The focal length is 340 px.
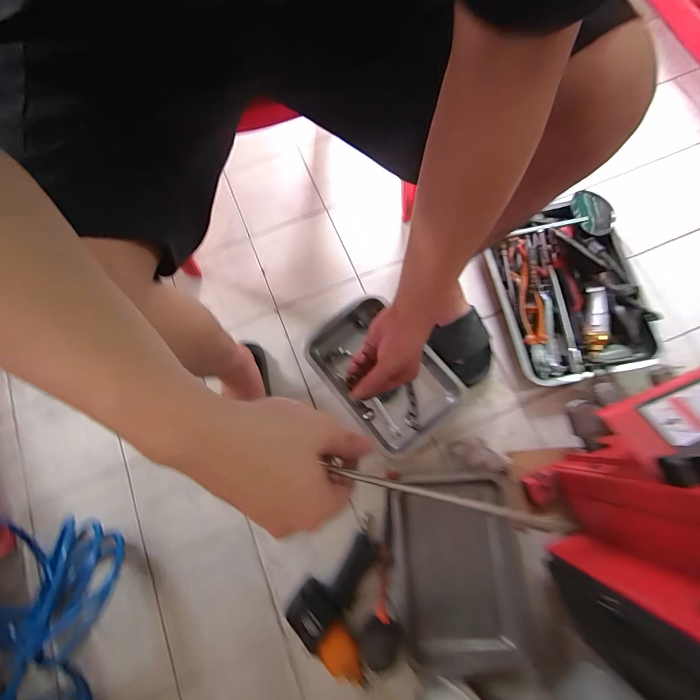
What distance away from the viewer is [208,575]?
2.134 ft

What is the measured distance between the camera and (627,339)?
0.684 m

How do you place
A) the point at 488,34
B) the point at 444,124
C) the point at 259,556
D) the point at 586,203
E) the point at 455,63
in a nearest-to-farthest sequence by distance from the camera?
the point at 488,34, the point at 455,63, the point at 444,124, the point at 259,556, the point at 586,203

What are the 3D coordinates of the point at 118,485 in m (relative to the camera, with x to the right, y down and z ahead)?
(-0.469, 0.274, 0.699)

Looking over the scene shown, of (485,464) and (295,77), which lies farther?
(485,464)

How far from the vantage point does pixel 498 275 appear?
0.751m

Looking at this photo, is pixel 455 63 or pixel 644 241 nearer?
pixel 455 63

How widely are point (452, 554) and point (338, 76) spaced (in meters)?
0.795

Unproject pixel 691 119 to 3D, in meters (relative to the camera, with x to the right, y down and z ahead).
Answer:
(0.875, -0.592, 0.881)

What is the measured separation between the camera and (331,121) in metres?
0.397

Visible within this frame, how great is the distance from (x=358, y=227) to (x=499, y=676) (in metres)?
0.934

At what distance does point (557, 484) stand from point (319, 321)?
574mm

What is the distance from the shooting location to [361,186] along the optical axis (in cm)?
86.9

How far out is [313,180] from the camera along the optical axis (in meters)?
0.874

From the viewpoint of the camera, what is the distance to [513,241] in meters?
0.771

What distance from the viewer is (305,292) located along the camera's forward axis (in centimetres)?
80.3

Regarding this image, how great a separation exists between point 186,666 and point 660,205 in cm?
160.3

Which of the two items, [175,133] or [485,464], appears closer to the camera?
[175,133]

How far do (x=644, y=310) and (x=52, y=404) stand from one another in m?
1.257

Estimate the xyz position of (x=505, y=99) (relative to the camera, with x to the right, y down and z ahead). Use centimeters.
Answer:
(11.1, -17.9, 24.5)

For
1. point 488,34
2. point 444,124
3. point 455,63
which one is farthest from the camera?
point 444,124

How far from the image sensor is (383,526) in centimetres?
64.1

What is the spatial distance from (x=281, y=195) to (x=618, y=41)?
72.7 centimetres
